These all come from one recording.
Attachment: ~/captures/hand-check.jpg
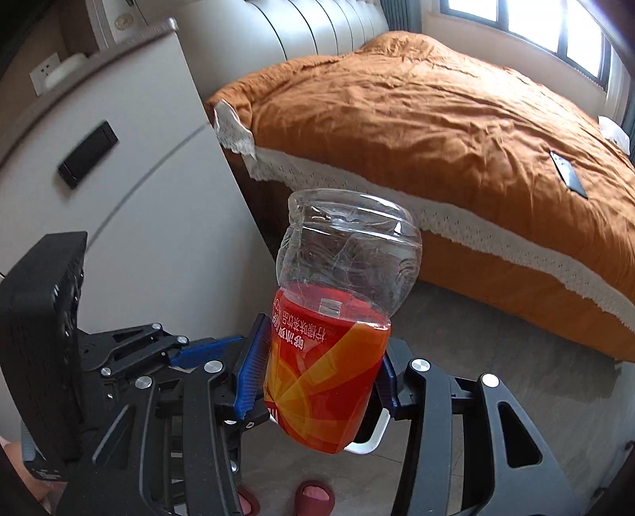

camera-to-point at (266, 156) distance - 0.486 m
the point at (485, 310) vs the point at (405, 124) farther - The point at (485, 310)
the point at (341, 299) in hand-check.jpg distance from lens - 0.088 m
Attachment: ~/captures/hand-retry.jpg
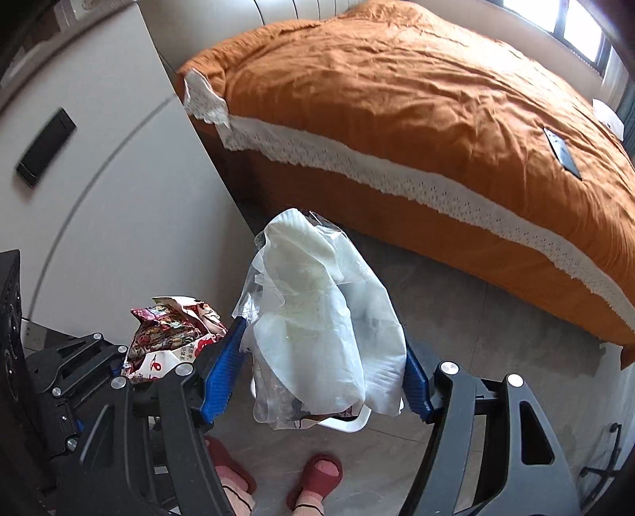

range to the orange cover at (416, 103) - 0.326 m
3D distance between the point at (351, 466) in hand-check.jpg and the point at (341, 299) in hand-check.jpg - 0.678 m
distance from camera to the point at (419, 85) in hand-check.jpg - 0.512 m
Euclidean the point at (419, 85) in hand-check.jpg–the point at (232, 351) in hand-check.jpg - 0.752 m
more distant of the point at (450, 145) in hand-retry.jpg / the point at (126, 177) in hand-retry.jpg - The point at (450, 145) in hand-retry.jpg
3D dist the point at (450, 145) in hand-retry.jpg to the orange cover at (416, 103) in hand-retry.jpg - 0.095 m
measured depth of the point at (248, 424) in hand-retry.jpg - 0.576 m
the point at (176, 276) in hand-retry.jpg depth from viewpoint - 0.356 m
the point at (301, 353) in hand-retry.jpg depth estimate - 0.082 m
